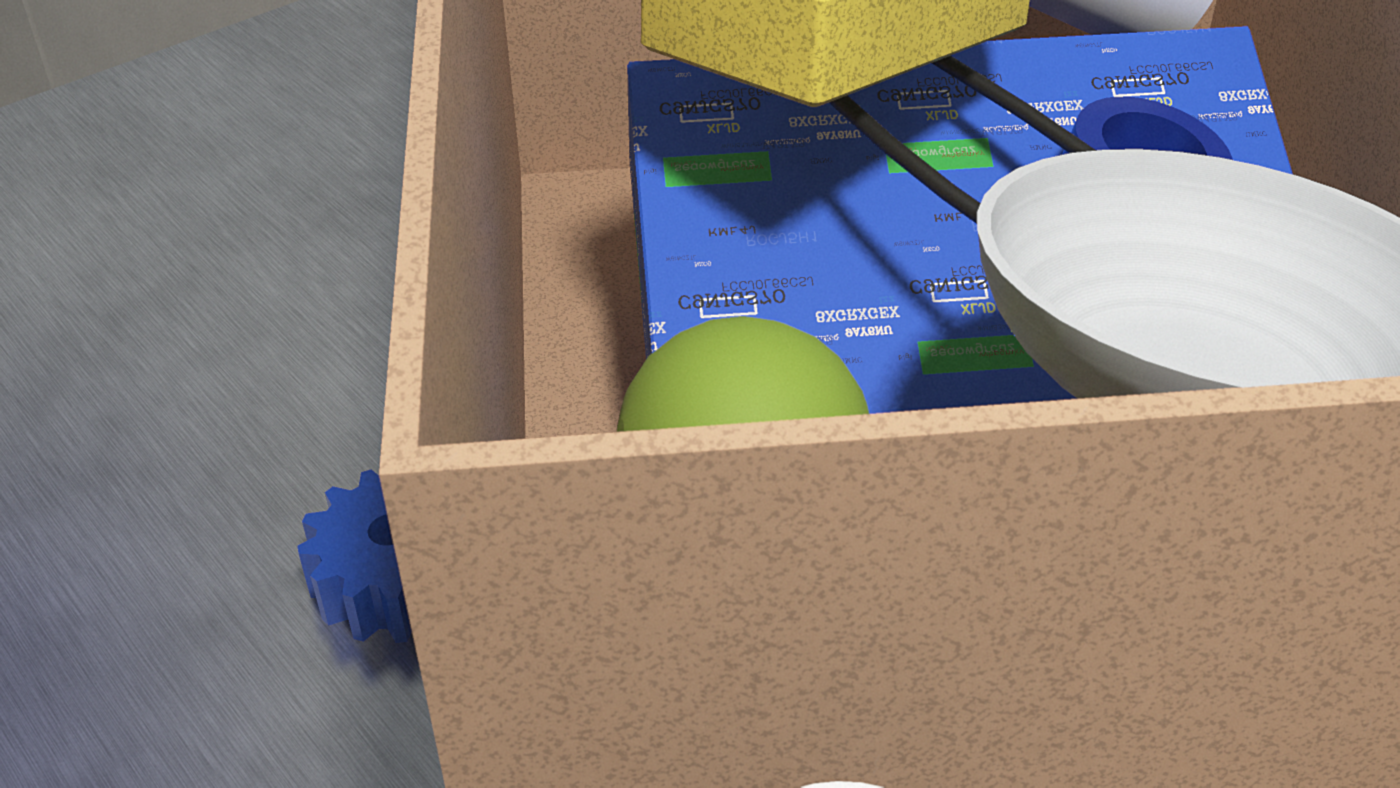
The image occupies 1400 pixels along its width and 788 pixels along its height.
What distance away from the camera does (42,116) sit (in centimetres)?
70.3

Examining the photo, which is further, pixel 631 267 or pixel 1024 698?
pixel 631 267

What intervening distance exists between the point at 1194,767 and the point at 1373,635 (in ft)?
0.14

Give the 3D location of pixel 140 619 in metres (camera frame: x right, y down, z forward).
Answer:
(-0.176, 0.071, 0.486)

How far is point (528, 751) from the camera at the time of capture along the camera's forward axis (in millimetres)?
271

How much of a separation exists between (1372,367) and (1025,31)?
0.32 m

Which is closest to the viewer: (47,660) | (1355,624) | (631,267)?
(1355,624)

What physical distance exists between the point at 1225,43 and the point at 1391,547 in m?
0.29

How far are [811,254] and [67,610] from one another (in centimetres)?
25.9

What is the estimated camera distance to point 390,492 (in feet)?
0.74

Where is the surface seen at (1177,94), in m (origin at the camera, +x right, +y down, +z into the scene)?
(0.153, -0.096, 0.498)

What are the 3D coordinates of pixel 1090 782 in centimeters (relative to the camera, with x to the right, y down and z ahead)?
(7.4, 7.4, 29.4)

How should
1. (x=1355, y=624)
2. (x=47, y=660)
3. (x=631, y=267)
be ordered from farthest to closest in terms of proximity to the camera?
(x=631, y=267)
(x=47, y=660)
(x=1355, y=624)

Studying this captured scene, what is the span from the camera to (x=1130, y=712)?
28.0 centimetres

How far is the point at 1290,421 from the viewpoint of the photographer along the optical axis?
9.16 inches

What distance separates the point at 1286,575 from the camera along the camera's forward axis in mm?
258

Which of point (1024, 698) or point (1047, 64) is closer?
point (1024, 698)

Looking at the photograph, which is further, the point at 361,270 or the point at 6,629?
the point at 361,270

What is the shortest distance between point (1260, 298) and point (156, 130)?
502 mm

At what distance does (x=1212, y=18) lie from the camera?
0.64 m

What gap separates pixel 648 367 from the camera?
328 millimetres

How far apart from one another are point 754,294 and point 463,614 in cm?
23.3

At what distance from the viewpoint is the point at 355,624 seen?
474 millimetres
